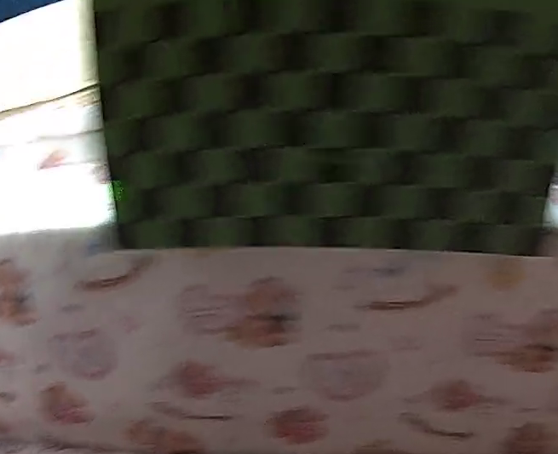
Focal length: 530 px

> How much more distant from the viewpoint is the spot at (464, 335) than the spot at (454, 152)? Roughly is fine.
~55 mm
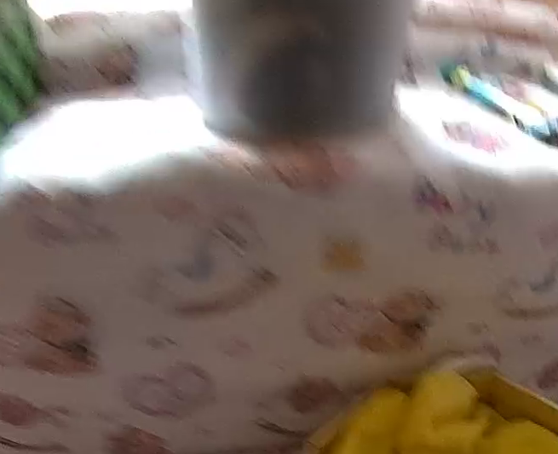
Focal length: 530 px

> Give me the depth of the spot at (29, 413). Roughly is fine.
~196 mm
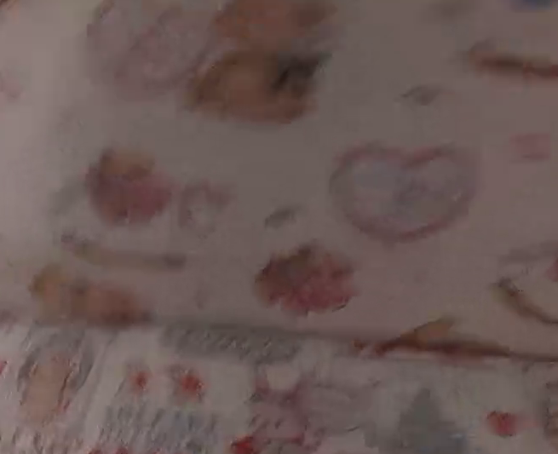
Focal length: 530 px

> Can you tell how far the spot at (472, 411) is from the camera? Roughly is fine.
~146 mm
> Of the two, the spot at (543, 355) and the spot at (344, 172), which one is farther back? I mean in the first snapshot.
The spot at (543, 355)
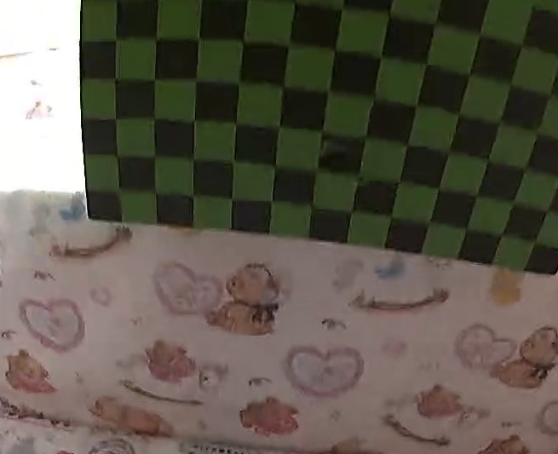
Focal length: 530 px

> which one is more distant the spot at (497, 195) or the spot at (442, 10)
The spot at (497, 195)
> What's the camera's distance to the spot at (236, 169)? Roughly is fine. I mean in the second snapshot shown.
~161 mm
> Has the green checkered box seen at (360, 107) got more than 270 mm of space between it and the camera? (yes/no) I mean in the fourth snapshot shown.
No
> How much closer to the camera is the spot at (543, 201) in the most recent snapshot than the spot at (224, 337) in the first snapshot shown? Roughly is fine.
77 mm
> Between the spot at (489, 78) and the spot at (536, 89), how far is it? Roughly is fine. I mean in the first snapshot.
~17 mm
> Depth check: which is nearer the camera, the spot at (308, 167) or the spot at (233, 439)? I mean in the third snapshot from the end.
The spot at (308, 167)
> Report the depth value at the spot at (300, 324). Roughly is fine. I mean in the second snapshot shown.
~194 mm
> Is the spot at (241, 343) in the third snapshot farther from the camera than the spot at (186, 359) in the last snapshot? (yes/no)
No
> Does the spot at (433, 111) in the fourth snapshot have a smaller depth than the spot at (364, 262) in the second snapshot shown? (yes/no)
Yes
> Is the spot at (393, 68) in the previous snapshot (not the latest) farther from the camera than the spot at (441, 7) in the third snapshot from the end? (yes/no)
No
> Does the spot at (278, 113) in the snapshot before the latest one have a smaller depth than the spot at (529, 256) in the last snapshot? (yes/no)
Yes
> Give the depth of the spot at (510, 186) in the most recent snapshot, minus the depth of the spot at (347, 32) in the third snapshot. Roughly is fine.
53 mm
